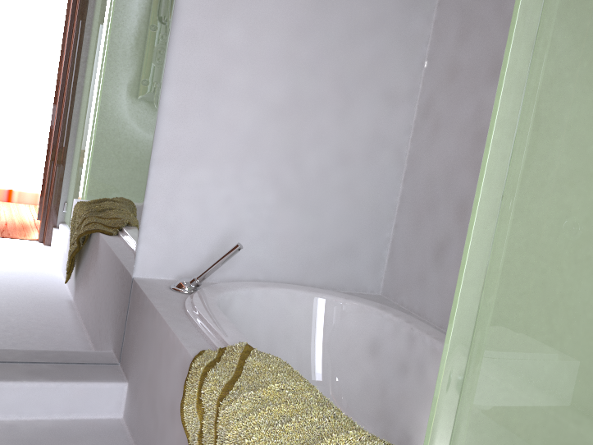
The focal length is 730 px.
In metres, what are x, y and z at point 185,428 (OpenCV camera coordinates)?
(-0.26, 0.48, 1.71)

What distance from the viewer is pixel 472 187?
102 inches

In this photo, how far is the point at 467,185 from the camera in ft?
8.61

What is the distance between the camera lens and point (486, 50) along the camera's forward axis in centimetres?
260

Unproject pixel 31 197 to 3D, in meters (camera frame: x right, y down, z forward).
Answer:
(-0.87, -0.08, 2.44)

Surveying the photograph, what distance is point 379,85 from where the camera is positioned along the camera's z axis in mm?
2887

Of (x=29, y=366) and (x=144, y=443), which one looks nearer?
(x=144, y=443)

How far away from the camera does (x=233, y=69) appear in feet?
8.67

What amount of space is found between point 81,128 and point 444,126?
4.37 ft

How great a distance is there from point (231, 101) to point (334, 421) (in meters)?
1.48

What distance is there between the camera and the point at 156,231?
2.65m

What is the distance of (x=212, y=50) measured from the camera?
260cm

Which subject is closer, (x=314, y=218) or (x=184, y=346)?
(x=184, y=346)

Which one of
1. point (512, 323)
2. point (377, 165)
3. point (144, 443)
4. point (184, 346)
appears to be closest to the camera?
point (512, 323)

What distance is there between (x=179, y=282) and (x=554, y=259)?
1.85m

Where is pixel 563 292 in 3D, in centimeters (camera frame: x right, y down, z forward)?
(32, 8, 86)

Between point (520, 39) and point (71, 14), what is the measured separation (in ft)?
5.94

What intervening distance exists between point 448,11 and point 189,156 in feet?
3.85

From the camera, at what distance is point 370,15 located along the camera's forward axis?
2.81m

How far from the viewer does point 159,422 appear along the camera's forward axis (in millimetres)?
2130

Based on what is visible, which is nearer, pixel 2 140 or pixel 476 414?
pixel 476 414

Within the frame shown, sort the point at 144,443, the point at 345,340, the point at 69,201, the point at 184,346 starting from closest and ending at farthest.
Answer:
the point at 184,346 → the point at 144,443 → the point at 69,201 → the point at 345,340

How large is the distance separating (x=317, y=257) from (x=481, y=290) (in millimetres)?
1943
